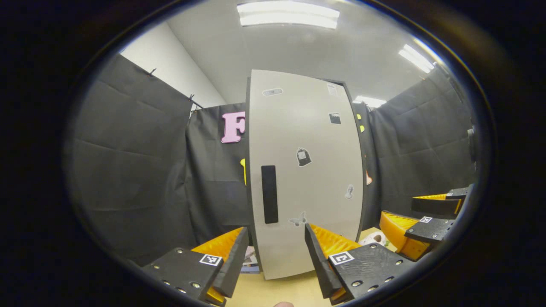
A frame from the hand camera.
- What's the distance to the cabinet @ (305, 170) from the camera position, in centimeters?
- Its depth is about 37.8 centimeters.
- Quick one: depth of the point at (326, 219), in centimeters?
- 36.3 centimeters or so.
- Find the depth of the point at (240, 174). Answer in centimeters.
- Somewhere near 108.6 centimeters.
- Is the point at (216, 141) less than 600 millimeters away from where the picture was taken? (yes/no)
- no
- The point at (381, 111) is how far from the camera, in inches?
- I'd say 41.2 inches.
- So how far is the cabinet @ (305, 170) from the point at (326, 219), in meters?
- Around 0.196 meters.
